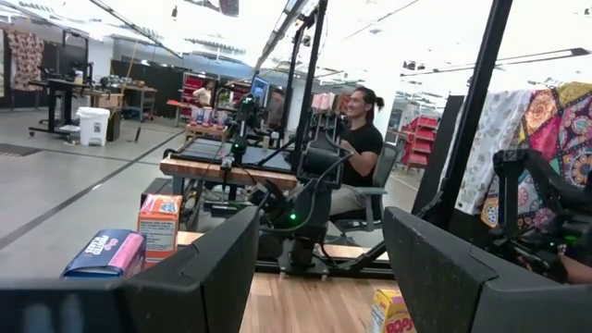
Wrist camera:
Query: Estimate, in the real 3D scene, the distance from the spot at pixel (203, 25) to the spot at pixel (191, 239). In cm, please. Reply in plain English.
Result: The Euclidean distance from the spot at pixel (203, 25) to the spot at pixel (191, 239) measures 528.8 cm.
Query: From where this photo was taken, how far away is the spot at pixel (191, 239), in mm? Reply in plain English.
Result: In camera coordinates, the spot at pixel (191, 239) has a depth of 831 mm.
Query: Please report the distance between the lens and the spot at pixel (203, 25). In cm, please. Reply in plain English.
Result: Along the camera's viewing axis, the spot at pixel (203, 25) is 517.7 cm out.
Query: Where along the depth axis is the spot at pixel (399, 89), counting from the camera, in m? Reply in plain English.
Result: The spot at pixel (399, 89) has a depth from the camera of 5.043 m.
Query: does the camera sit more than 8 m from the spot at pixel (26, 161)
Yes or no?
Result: No
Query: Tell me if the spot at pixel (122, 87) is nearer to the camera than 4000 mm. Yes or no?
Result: No
